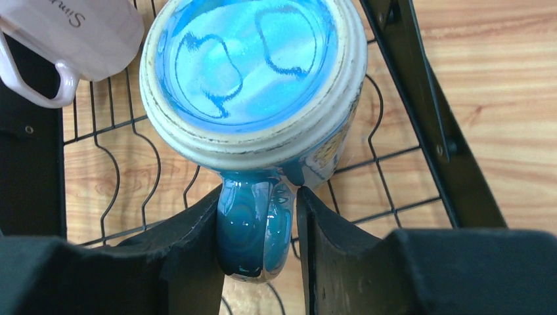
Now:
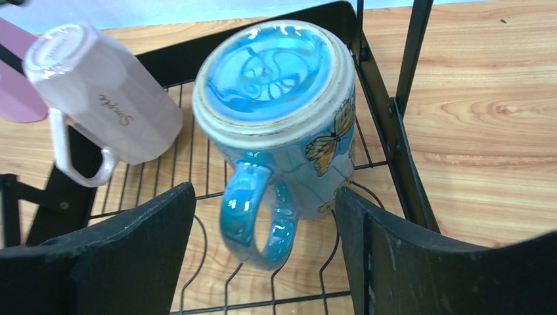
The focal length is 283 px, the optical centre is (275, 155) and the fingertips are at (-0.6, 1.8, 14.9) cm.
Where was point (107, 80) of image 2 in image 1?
out of view
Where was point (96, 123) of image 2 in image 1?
[39, 23]
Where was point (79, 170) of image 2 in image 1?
[33, 87]
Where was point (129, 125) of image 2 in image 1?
[81, 27]
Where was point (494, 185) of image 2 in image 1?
[477, 53]
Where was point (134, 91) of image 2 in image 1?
out of view
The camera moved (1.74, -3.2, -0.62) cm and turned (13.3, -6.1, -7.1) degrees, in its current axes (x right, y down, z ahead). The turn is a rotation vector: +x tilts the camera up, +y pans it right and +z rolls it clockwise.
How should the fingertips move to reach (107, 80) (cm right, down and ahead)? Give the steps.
In image 1: out of view, so can't triangulate
Depth by eye ~ 21.2 cm
Right of the camera ~ -12.8 cm
Down from the camera ~ -5.7 cm
From the fingertips = (right, down, depth) - fingertips = (-12.8, -5.7, 21.2) - (-0.6, 1.8, 14.9) = (-12.2, -7.5, 6.3) cm
Would the fingertips close on that exact spot? no
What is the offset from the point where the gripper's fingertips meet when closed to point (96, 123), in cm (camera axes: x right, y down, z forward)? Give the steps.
In image 1: (39, 23)
Lens distortion: small
Corrected for the turn = (39, 23) rotated by (-13.3, 6.1, 7.1) degrees = (113, 81)
Disparity in y = 81 - 123 = -42 px
Pixels from centre = 81 - 155 = -74 px
Depth = (focal length * move down - pixels from centre * move ahead) / disparity = (283 * (-3.2) - (-74) * (-0.62)) / (-42) = (-905.6 - 45.88) / (-42) = -951.48 / (-42) = 22.7 cm
Right of the camera ~ -14.6 cm
Down from the camera ~ -2.7 cm
From the fingertips = (right, down, depth) - fingertips = (-14.6, -2.7, 22.7) - (-0.6, 1.8, 14.9) = (-14.0, -4.5, 7.8) cm
Would the fingertips close on that exact spot? no
